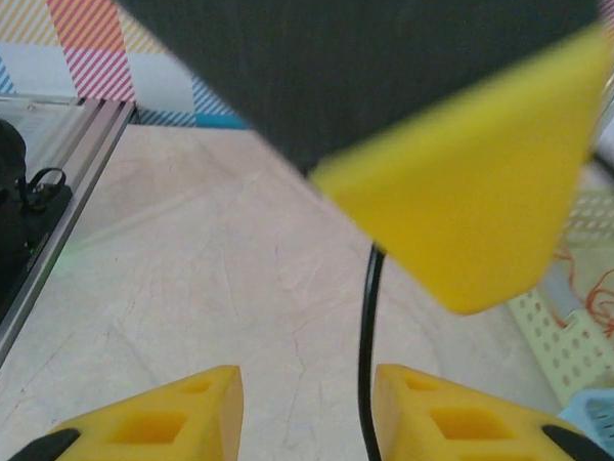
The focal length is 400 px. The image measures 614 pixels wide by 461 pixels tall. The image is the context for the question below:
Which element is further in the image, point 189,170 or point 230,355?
point 189,170

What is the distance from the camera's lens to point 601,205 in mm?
419

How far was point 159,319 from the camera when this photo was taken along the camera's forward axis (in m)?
0.345

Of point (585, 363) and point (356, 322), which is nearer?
point (585, 363)

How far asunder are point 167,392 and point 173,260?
334mm

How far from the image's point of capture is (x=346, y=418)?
0.987ft

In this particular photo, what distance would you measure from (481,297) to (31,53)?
684 millimetres

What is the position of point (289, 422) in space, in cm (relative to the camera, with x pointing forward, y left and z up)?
(29.4, 1.3, -14.2)

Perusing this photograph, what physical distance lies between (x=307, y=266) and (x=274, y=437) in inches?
6.53

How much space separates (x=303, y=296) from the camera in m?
0.378

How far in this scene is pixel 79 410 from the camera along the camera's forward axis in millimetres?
284

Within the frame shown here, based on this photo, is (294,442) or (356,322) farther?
(356,322)

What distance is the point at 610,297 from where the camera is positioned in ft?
1.346

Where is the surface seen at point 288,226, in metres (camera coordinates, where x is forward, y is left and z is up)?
(0.443, 0.021, 0.004)

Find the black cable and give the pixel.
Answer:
[367,337]

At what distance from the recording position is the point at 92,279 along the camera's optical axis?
14.43 inches

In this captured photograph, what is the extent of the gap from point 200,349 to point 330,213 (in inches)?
8.43

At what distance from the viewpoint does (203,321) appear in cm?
34.8
